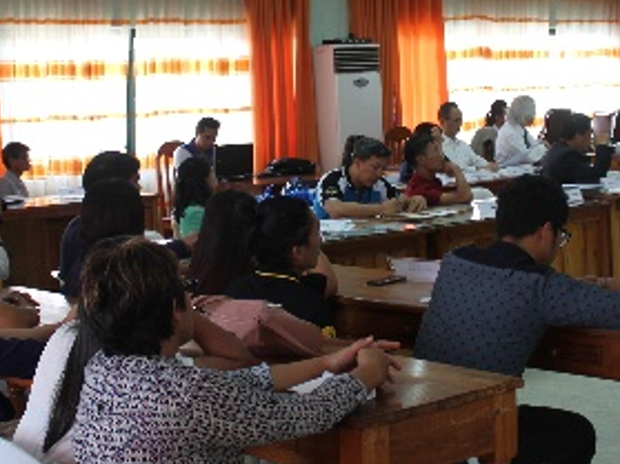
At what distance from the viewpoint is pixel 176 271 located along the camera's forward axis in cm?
269

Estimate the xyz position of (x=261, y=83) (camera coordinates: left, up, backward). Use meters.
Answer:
(0.44, 1.35, -12.34)

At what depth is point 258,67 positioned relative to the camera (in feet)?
40.4

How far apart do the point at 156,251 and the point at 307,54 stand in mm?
10164

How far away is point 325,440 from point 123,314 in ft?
1.75

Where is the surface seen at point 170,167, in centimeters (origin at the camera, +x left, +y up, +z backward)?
(115, 53, -1130)

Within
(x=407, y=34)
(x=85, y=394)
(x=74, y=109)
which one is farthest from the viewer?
(x=407, y=34)

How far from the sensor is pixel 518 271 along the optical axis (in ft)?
11.7

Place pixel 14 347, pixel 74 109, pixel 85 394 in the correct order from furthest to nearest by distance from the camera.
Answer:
pixel 74 109
pixel 14 347
pixel 85 394

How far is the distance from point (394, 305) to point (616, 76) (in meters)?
12.1

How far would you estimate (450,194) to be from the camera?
24.6 feet

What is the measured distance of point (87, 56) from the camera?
11.3m

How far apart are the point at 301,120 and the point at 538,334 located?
9189 mm

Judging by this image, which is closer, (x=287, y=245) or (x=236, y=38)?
(x=287, y=245)

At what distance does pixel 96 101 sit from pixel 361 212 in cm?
524

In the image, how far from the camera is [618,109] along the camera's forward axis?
49.6 ft

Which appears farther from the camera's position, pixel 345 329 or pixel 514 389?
pixel 345 329

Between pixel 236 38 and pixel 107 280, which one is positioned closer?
pixel 107 280

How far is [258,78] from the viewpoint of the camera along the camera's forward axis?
12.3 m

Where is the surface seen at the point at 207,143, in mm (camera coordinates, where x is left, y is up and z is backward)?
(797, 696, -10662)

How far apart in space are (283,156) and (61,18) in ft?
8.23

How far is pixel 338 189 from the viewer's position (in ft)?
23.0

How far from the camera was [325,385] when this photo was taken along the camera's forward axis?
9.07 feet
